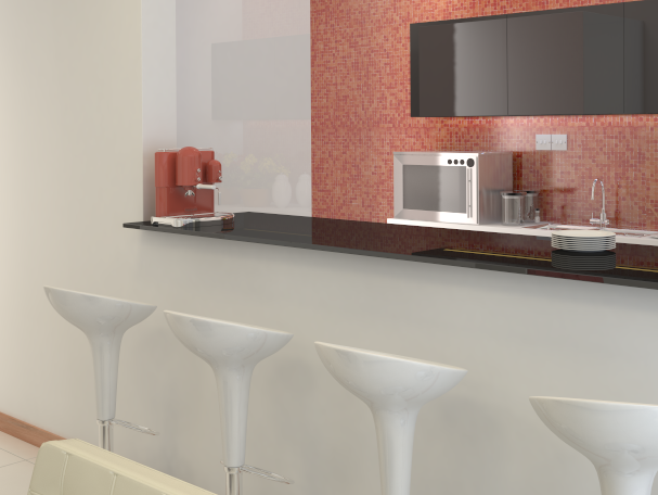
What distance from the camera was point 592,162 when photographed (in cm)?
616

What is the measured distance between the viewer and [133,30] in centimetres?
425

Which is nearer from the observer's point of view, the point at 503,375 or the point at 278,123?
the point at 503,375

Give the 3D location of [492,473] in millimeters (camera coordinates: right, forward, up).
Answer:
(515, 3124, -705)

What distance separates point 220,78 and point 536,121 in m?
2.54

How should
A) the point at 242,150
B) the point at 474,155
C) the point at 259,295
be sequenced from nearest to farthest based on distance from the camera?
1. the point at 259,295
2. the point at 242,150
3. the point at 474,155

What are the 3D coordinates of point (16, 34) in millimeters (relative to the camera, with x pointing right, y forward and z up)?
(-1642, 4962, 1115)

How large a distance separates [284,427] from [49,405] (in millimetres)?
1744

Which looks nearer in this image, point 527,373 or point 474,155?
point 527,373

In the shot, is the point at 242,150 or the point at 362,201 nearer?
the point at 242,150

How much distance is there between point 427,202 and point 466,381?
3457 millimetres

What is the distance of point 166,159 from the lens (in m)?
4.09

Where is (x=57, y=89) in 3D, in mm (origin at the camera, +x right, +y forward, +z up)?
(-1348, 4723, 781)

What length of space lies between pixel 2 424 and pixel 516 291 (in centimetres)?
340

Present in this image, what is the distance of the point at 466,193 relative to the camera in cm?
630

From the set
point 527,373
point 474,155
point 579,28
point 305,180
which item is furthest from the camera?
point 474,155

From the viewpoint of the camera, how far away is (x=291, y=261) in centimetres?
367

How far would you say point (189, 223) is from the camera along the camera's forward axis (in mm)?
4039

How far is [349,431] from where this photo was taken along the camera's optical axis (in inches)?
140

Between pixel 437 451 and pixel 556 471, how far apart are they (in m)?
0.45

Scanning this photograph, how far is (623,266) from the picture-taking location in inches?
112

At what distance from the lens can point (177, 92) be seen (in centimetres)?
459

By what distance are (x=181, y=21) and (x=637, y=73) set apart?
269 centimetres
